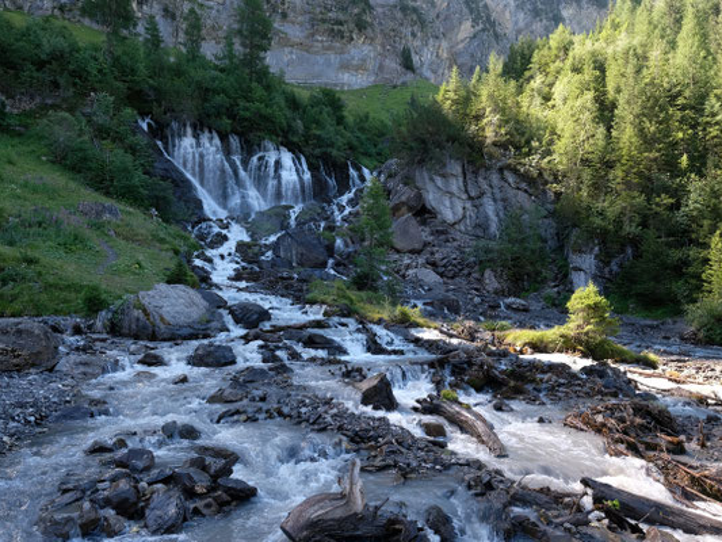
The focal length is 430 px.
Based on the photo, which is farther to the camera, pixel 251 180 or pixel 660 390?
pixel 251 180

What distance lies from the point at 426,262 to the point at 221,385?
117 feet

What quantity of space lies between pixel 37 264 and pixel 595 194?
47.3 meters

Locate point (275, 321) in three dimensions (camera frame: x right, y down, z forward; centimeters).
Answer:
(-464, 281, 2419)

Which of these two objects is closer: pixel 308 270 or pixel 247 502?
pixel 247 502

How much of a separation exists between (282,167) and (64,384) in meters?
47.8

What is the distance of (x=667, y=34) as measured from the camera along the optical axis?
6182 centimetres

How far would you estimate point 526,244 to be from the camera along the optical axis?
147ft

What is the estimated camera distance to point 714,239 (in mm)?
31247

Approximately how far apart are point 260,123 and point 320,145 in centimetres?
901

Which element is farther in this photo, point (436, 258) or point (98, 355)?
point (436, 258)

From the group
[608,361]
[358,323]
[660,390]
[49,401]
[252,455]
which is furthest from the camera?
[358,323]

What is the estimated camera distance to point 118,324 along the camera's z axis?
64.1 feet

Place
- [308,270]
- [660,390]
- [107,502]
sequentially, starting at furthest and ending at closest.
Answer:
[308,270] → [660,390] → [107,502]

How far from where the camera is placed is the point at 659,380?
56.8 feet

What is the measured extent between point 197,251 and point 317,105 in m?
45.6

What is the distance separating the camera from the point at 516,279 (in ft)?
147

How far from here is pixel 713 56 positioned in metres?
54.7

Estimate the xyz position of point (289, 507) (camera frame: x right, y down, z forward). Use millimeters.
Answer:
(-1245, 4186, 7717)

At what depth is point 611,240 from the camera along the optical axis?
41.4 meters

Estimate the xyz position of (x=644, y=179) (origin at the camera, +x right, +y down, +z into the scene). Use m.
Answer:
(28.57, -9.23, 41.07)

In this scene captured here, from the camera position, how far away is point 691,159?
4193 centimetres

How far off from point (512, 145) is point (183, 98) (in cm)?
4153
